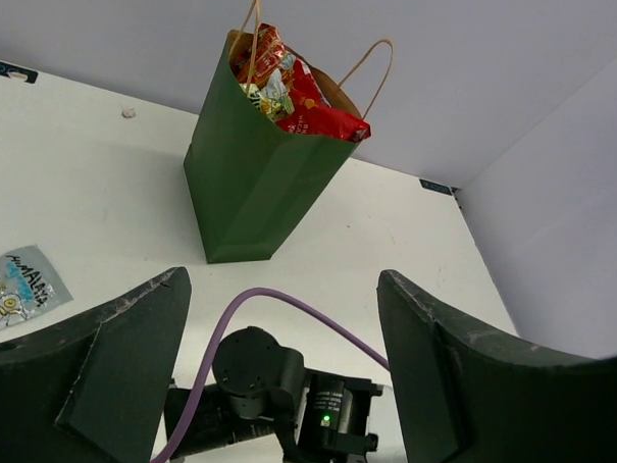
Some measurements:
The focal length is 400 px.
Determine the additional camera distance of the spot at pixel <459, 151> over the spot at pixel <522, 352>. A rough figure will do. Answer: 944 millimeters
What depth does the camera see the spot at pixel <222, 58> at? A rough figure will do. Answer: 523 millimeters
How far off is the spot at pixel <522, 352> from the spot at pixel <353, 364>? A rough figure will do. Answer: 596 millimeters
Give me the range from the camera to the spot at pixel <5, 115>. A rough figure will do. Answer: 600 millimeters
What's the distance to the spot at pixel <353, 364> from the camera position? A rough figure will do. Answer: 637 millimeters
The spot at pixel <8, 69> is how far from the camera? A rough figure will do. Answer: 653 millimeters
